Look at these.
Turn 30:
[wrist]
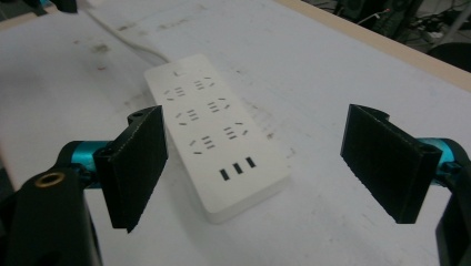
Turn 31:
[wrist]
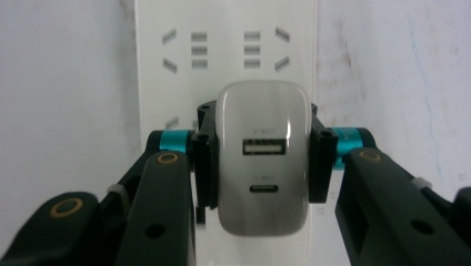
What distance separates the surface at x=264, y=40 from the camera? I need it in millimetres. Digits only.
113
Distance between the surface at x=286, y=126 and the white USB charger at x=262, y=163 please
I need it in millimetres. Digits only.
16
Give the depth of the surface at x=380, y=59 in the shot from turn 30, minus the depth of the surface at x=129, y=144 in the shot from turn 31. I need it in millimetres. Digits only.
224
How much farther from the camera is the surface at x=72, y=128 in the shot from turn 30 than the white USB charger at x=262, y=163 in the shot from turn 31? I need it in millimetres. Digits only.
209
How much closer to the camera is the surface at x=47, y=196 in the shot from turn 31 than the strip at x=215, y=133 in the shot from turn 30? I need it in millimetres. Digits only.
94
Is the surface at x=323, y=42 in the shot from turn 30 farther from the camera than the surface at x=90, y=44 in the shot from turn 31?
yes
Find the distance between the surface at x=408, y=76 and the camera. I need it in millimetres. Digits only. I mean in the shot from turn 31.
141
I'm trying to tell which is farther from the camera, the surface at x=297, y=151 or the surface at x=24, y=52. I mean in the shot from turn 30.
surface at x=24, y=52
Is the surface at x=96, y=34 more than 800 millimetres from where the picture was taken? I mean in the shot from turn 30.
no
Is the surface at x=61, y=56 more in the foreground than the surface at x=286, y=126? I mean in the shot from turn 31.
no
